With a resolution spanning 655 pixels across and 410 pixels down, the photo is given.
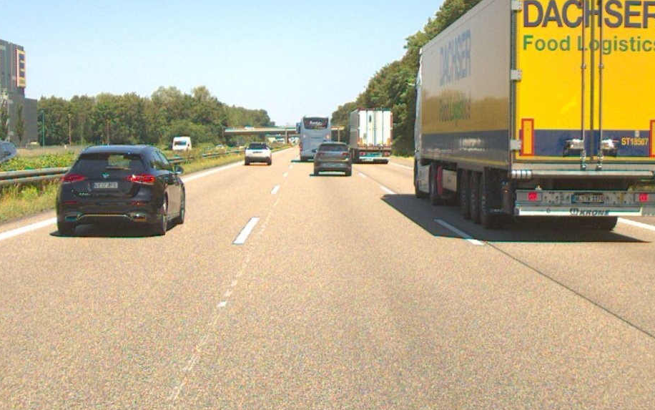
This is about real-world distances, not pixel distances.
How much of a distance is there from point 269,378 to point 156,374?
0.76 metres

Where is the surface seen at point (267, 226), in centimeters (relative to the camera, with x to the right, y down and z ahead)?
(-112, 37, 2145)

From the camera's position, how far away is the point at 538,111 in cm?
1676

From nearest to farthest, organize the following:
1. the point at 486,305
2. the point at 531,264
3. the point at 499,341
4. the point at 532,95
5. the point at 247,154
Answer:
the point at 499,341 → the point at 486,305 → the point at 531,264 → the point at 532,95 → the point at 247,154

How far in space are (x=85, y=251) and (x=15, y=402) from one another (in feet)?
30.7

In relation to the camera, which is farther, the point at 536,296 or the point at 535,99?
the point at 535,99

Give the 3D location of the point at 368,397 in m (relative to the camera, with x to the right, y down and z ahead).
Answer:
(0.25, 1.11, 7.08)

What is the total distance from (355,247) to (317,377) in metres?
9.37

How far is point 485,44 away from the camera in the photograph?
2065cm

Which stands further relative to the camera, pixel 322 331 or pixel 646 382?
pixel 322 331

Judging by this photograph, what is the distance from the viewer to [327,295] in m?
11.8

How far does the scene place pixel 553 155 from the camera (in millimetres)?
17047

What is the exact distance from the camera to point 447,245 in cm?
1749

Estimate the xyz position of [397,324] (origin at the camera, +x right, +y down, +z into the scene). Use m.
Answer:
(0.60, 0.97, 9.91)

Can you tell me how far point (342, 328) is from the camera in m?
9.71

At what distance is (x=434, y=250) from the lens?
16717 mm

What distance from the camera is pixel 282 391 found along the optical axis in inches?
286

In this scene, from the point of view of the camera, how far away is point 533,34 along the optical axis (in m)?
16.6

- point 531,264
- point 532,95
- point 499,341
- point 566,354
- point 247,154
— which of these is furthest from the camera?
point 247,154

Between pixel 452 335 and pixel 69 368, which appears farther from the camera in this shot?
pixel 452 335

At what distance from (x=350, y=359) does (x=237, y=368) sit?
2.85ft

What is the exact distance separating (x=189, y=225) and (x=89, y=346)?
12.7m

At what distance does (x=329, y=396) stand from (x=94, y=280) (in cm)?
630
